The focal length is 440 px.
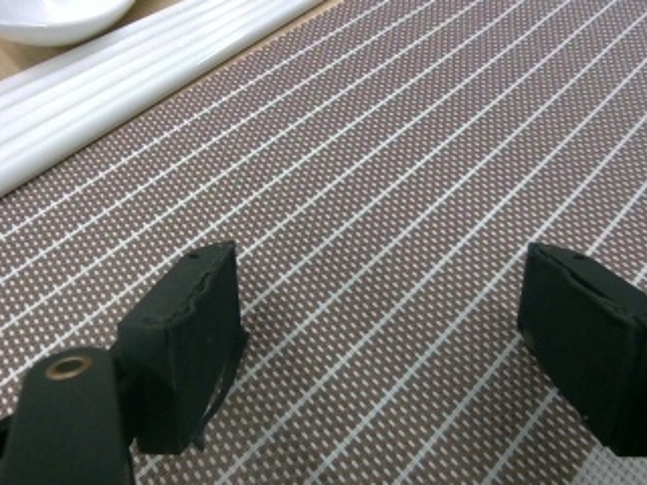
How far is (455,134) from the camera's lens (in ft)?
0.437

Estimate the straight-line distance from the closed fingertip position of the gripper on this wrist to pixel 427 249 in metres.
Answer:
0.015

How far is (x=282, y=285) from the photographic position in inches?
4.31

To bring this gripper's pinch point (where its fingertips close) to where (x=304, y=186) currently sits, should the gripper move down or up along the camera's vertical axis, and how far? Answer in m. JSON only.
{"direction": "up", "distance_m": 0.022}

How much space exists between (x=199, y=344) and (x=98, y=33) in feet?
0.453

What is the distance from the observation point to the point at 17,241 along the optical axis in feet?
0.390

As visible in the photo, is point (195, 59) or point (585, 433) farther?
point (195, 59)

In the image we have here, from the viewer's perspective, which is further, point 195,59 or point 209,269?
point 195,59

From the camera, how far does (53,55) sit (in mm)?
160

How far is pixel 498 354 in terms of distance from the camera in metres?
0.099

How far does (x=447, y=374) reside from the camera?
97 mm

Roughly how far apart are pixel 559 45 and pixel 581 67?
0.51 inches

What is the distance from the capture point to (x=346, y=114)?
139mm

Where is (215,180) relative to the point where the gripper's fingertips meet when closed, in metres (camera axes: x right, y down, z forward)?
(-0.044, -0.024, 0.015)

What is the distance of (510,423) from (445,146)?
7.8 centimetres

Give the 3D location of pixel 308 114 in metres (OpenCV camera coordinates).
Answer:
(-0.005, -0.041, 0.140)

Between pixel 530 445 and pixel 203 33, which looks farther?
pixel 203 33

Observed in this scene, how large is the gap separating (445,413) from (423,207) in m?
0.054

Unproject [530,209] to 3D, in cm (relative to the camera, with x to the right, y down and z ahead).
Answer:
(5.7, -0.9, 11.9)

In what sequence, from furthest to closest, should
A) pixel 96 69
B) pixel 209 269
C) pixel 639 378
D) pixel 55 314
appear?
pixel 96 69 > pixel 55 314 > pixel 209 269 > pixel 639 378

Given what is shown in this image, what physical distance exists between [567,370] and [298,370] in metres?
0.054

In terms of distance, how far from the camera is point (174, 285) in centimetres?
7.4

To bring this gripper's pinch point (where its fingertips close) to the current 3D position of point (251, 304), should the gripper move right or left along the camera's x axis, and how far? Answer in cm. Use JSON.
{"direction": "left", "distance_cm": 3.1}

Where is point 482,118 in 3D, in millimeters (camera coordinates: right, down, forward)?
(50, -39, 137)

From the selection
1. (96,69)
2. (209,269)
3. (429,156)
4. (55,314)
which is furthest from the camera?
(96,69)

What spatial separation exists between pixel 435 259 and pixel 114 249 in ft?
0.274

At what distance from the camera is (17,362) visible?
102 millimetres
